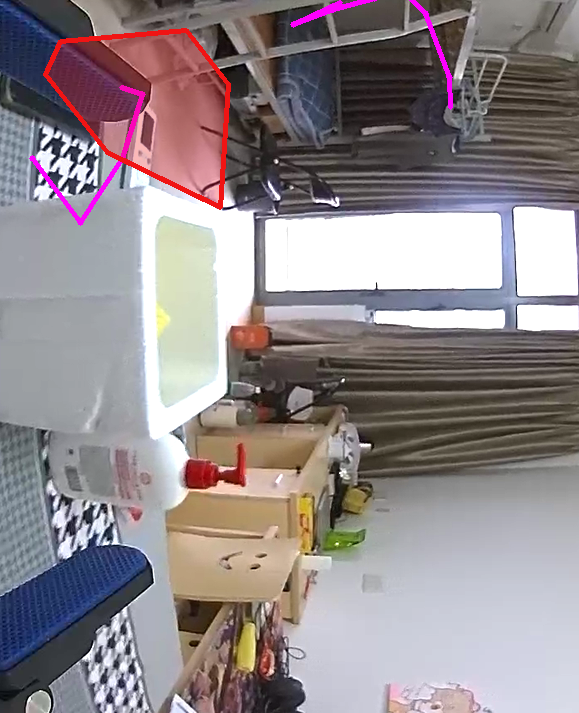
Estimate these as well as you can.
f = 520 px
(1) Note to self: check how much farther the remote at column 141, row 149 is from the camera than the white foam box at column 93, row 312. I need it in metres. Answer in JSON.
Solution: {"answer_m": 0.26}
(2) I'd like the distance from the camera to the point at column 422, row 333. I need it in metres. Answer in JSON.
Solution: {"answer_m": 3.75}
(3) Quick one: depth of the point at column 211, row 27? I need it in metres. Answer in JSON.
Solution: {"answer_m": 2.12}
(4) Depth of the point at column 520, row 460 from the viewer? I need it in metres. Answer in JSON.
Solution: {"answer_m": 3.71}
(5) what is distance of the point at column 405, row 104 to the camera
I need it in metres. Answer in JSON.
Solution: {"answer_m": 3.61}
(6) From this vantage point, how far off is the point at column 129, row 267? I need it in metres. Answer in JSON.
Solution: {"answer_m": 0.33}
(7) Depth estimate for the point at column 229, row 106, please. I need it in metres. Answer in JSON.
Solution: {"answer_m": 3.24}
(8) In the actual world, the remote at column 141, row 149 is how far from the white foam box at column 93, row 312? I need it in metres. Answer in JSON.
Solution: {"answer_m": 0.36}
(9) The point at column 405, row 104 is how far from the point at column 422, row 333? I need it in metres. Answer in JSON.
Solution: {"answer_m": 1.80}
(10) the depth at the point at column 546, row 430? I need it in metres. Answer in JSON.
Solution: {"answer_m": 3.64}
